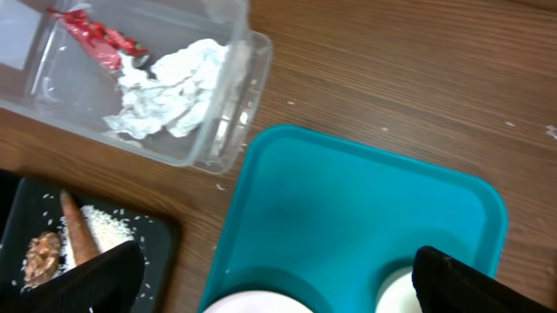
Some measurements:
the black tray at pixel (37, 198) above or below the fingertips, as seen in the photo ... above
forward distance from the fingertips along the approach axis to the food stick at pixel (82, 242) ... 20.2cm
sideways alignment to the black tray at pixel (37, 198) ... 33.7cm to the left
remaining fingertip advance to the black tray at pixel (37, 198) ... 25.3cm
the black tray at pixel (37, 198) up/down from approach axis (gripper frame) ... 15.0cm down
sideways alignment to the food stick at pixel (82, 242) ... 25.2cm to the left
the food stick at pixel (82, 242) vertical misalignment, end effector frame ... 18.2cm down
